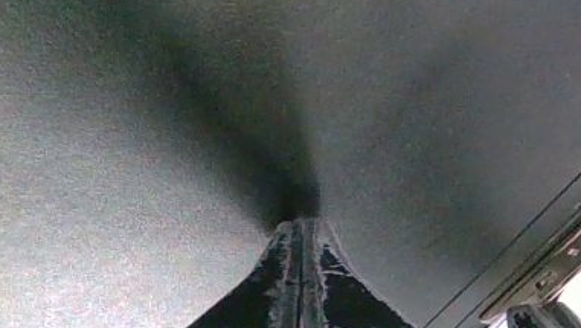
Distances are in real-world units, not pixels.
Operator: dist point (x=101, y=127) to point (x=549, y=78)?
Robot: Roughly 4 in.
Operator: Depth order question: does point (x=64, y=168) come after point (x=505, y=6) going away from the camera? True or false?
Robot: False.
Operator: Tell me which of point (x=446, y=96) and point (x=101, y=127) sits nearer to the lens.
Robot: Point (x=101, y=127).
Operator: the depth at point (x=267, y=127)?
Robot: Roughly 5 in.
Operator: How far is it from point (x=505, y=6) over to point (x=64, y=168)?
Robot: Roughly 4 in.
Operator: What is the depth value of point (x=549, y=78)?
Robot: Roughly 6 in.
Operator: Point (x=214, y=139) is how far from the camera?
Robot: Roughly 5 in.
